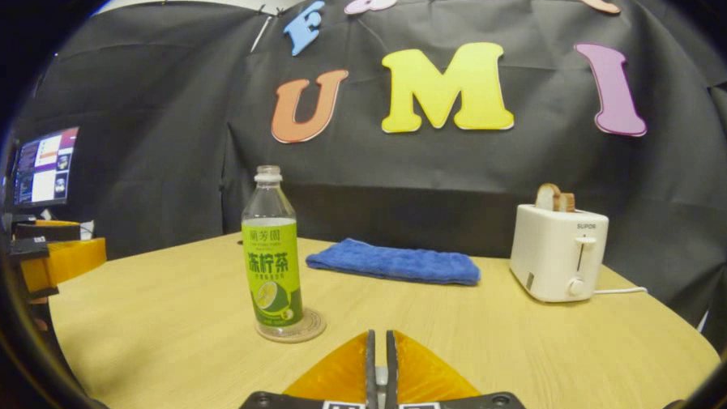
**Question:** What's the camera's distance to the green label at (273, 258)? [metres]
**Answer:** 0.236

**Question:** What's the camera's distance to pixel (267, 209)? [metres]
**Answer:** 0.240

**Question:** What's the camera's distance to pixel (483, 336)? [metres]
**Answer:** 0.245

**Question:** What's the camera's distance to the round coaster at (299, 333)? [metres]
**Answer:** 0.257

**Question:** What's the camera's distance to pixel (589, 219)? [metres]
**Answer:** 0.273

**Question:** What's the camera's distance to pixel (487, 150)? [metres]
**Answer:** 0.557

